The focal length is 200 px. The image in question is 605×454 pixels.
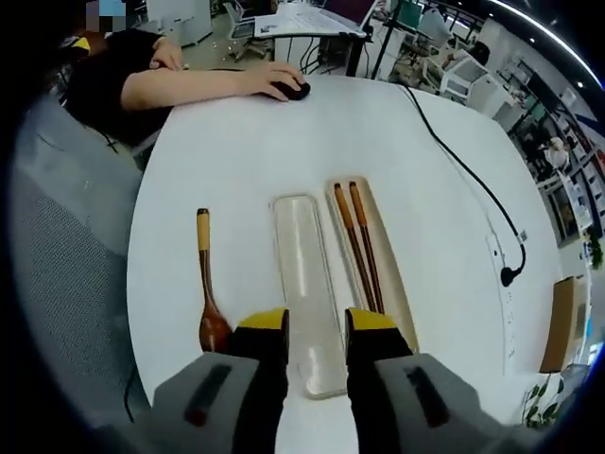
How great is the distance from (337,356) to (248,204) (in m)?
0.203

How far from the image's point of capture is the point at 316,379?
16.2 cm

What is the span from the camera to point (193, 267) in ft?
0.648

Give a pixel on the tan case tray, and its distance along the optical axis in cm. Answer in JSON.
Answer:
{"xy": [397, 293], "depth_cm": 19.1}

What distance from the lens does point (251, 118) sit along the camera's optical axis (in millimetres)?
303

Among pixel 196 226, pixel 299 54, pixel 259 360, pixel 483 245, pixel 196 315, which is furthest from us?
pixel 299 54

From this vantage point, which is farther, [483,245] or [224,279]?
[483,245]

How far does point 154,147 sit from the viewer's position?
10.39 inches

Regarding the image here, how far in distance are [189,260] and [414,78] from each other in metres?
2.730

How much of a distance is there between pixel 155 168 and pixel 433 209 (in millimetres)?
447

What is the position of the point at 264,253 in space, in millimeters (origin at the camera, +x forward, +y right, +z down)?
(215, -54, 37)

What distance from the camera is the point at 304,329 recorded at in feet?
0.608

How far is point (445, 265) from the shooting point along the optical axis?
0.230m

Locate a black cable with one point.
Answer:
(465, 168)

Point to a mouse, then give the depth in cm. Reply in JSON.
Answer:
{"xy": [291, 90], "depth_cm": 31.4}

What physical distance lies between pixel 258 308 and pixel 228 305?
0.034 meters

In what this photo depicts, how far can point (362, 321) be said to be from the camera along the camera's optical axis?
0.302 feet

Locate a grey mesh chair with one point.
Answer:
(66, 284)

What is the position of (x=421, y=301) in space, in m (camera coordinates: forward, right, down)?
(0.208, 0.134, 0.100)

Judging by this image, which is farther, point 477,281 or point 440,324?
point 477,281

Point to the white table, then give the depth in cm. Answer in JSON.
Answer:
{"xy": [217, 151], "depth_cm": 26.7}

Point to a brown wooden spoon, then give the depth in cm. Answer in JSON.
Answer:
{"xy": [207, 298], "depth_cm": 18.2}

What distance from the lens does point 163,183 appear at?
23.6 cm
